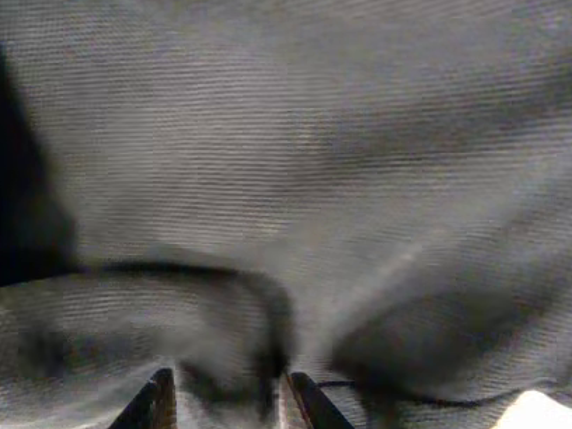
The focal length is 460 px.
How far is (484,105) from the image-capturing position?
7.7cm

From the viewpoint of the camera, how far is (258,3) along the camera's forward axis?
7.3 centimetres

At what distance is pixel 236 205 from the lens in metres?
0.090

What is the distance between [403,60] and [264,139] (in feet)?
0.085

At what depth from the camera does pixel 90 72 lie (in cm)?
8.0

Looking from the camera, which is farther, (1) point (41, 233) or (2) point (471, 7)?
(1) point (41, 233)

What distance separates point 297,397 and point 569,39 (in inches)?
2.77

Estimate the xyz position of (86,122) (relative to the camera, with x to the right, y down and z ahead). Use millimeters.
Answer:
(-39, -18, 86)

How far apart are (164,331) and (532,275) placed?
0.076 meters

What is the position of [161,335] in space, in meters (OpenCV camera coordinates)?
(-0.028, 0.028, 0.101)

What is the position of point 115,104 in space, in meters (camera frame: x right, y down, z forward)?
(-0.032, -0.021, 0.082)

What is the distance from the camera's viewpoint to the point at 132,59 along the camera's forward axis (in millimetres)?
78

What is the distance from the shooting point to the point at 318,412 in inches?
2.83

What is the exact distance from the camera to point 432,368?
0.098m

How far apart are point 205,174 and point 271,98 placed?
0.063 feet

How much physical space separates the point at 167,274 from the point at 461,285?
0.062 metres

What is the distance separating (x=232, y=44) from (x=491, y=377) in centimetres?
8.1

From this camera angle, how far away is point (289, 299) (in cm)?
10.2

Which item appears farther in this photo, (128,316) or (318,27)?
(128,316)

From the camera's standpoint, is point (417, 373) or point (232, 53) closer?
point (232, 53)

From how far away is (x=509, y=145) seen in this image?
3.08 inches
